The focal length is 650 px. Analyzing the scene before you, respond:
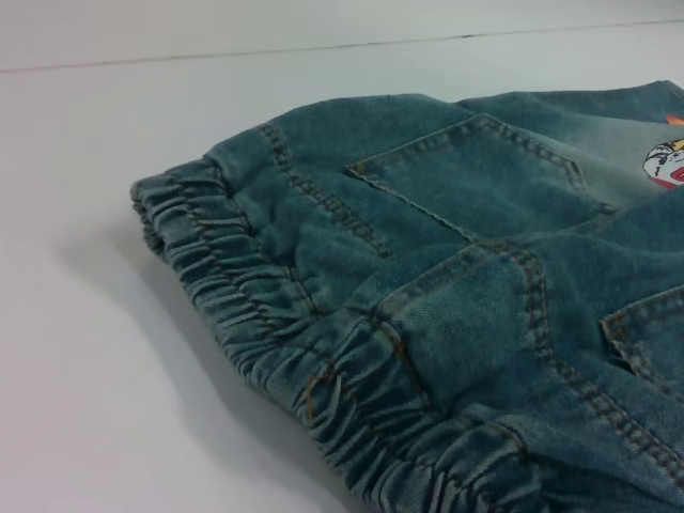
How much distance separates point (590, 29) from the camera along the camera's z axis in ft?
2.442

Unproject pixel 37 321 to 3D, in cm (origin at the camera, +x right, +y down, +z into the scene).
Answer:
(-12.1, 2.5, 26.7)

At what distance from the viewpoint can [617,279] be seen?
302 mm

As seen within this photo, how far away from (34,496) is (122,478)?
0.088ft

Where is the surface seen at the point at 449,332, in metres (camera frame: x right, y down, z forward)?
(0.045, 0.029, 0.259)

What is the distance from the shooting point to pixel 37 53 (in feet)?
1.515

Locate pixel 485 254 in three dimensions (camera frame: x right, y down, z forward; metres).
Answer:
(0.066, -0.002, 0.286)

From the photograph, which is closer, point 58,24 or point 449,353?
point 449,353

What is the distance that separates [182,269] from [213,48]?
0.291 metres

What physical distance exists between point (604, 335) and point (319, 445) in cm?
14.0

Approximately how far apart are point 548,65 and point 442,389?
0.465 meters

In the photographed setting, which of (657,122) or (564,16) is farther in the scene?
(564,16)

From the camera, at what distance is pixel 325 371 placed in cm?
24.3

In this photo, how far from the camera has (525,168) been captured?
1.346ft

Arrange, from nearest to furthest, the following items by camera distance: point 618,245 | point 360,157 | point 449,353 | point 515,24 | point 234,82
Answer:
1. point 449,353
2. point 618,245
3. point 360,157
4. point 234,82
5. point 515,24

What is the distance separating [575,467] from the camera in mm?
227

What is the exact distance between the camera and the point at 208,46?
52.4 cm

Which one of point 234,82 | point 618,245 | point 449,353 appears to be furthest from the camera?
point 234,82

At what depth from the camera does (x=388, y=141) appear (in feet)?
1.325

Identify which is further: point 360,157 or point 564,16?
point 564,16

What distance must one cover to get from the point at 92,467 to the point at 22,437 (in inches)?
1.07

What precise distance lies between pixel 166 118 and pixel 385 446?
0.895 feet

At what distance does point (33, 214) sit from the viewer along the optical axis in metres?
0.321
